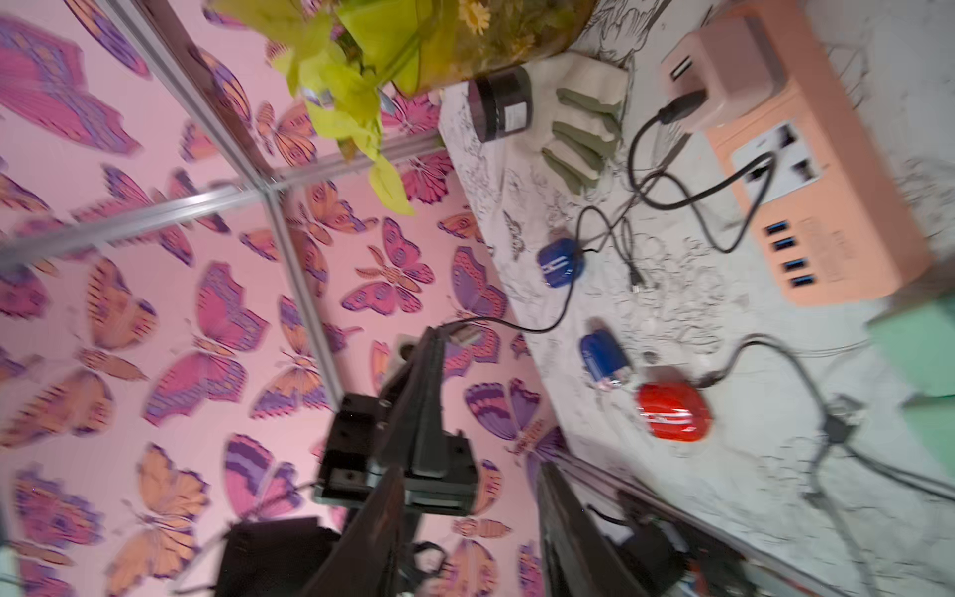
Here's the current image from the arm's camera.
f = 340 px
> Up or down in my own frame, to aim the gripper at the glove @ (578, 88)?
Shift up.
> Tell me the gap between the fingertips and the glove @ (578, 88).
Something like 337 mm.
